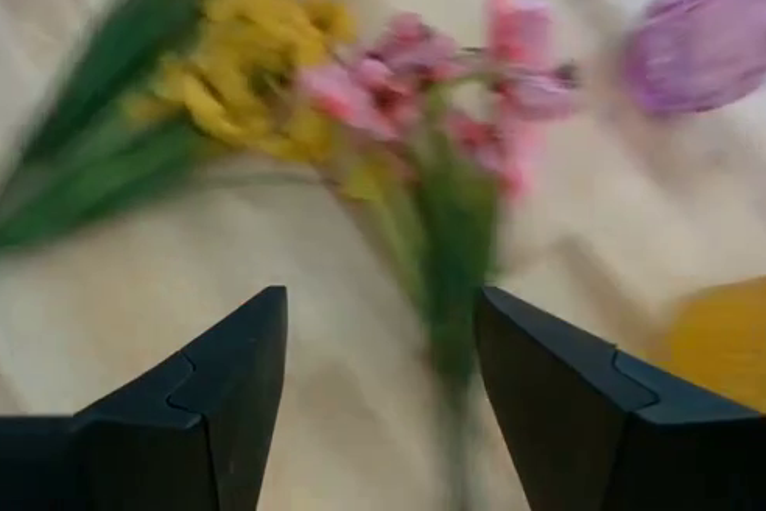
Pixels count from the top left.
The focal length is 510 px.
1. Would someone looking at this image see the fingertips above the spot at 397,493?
yes
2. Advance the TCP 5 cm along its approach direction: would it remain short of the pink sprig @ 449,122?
yes
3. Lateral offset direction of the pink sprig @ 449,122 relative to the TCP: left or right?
right
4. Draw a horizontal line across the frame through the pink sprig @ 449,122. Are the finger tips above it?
no
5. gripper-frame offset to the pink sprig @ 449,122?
right: 3.4 cm, then up: 2.1 cm, then forward: 12.1 cm
